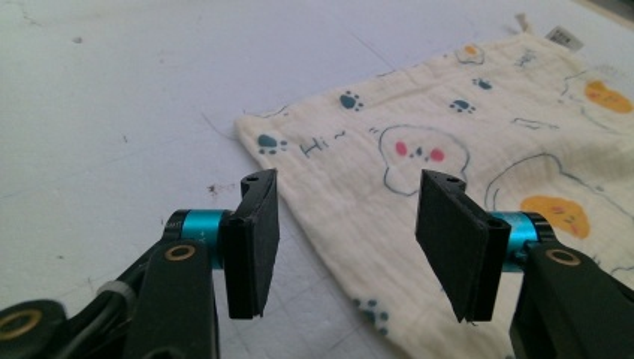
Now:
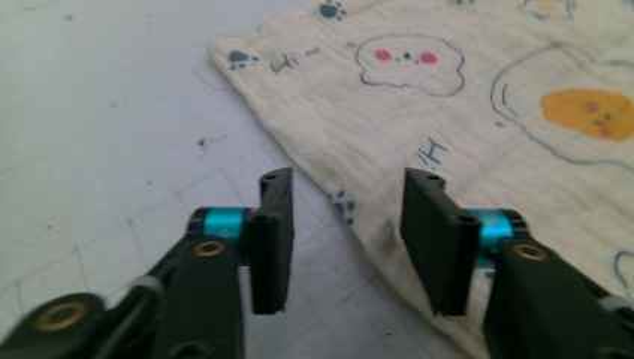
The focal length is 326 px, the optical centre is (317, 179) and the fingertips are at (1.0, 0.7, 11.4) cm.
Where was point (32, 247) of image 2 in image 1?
[42, 276]
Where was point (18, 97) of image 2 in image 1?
[25, 117]
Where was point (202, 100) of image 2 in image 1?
[214, 148]
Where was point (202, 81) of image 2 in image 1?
[212, 128]
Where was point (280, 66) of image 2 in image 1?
[309, 148]
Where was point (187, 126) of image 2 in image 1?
[198, 170]
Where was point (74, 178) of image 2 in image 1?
[86, 209]
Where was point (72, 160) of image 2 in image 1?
[84, 191]
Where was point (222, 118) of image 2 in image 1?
[230, 167]
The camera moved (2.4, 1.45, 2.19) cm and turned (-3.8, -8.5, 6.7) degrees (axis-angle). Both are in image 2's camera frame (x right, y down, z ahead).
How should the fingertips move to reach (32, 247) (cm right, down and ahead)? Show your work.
Same point in image 1: (42, 276)
Lens distortion: small
With the camera's turn undone = (42, 276) rotated by (3.8, 8.5, -6.7) degrees = (130, 270)
Disparity in x = 130 - 32 = 98 px
Pixels from centre = 130 - 317 = -187 px
Depth = (focal length * move right - pixels from centre * move ahead) / disparity = (326 * 2.4 - (-187) * 2.19) / 98 = (782.4 - (-409.53)) / 98 = 1191.93 / 98 = 12.2 cm
Right of the camera = (x - centre x) * depth / focal length = (32 - 317) * 12.2 / 326 = -10.7 cm
Down from the camera = (y - centre y) * depth / focal length = (247 - 179) * 12.2 / 326 = 2.5 cm
From the fingertips = (right, down, depth) - fingertips = (-10.7, 2.5, 12.2) - (1.0, 0.7, 11.4) = (-11.7, 1.8, 0.8) cm
If I closed now, would that point be between the fingertips? no
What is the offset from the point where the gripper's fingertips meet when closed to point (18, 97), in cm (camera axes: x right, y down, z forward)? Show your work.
Same point in image 1: (25, 117)
Lens distortion: small
With the camera's turn undone = (25, 117) rotated by (3.8, 8.5, -6.7) degrees = (94, 131)
Disparity in x = 94 - 18 = 76 px
Pixels from centre = 94 - 317 = -223 px
Depth = (focal length * move right - pixels from centre * move ahead) / disparity = (326 * 2.4 - (-223) * 2.19) / 76 = (782.4 - (-488.37)) / 76 = 1270.77 / 76 = 16.7 cm
Right of the camera ≈ -15.5 cm
Down from the camera ≈ -4.2 cm
From the fingertips = (right, down, depth) - fingertips = (-15.5, -4.2, 16.7) - (1.0, 0.7, 11.4) = (-16.5, -4.9, 5.3) cm
If I closed now, would that point be between the fingertips? no
